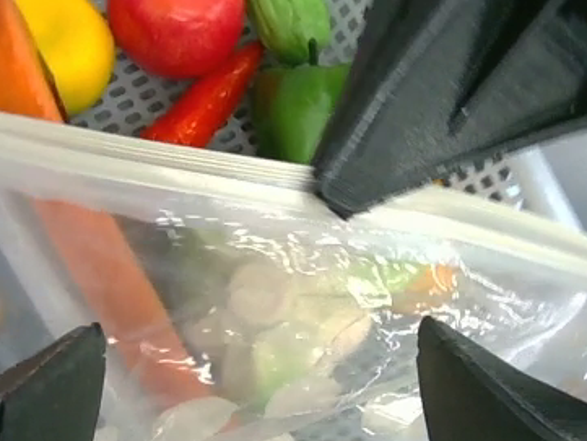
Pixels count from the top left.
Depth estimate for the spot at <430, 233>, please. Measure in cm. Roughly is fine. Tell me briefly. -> Maybe 17 cm.
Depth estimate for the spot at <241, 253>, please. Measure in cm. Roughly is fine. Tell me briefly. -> Maybe 16 cm.
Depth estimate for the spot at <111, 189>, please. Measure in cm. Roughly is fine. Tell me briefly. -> Maybe 14 cm.
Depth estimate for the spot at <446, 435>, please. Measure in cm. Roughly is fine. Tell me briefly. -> Maybe 13 cm.
